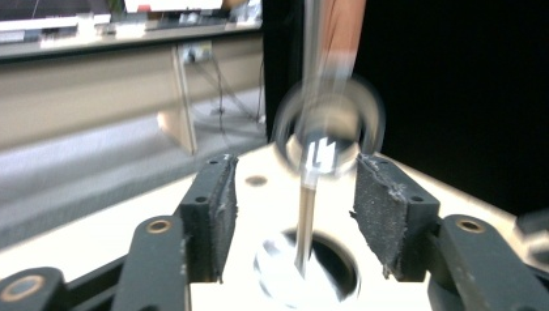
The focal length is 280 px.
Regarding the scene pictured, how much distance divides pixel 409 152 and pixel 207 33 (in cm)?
95.1

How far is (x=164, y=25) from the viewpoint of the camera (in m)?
1.514

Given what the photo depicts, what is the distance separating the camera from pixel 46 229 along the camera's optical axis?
1.236 meters

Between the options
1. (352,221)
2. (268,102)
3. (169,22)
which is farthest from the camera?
(169,22)

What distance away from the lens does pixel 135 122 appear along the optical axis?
2141 millimetres

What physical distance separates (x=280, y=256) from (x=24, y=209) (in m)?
1.547

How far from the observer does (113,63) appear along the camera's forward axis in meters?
1.307

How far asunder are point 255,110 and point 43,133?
1.210 m

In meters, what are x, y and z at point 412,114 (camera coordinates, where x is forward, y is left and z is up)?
(1.102, -0.536, 0.160)

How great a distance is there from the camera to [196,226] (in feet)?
0.232

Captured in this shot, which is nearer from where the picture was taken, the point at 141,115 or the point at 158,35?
the point at 158,35

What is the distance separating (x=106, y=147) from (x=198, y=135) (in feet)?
1.918

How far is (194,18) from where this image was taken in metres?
1.721

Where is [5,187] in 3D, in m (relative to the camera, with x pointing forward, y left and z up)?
(1.470, 1.408, -0.168)

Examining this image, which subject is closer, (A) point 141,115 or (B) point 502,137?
(B) point 502,137

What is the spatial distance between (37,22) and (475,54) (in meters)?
1.866

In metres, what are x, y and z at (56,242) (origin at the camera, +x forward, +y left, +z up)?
(0.399, 0.310, -0.124)

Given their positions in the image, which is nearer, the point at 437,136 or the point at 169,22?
the point at 437,136

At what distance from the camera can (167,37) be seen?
1044mm

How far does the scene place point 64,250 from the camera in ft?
1.272

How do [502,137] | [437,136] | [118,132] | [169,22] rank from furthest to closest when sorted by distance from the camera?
[118,132], [169,22], [437,136], [502,137]

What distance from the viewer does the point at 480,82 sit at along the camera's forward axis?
91.4 centimetres

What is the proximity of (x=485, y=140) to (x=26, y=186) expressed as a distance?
2.105 m
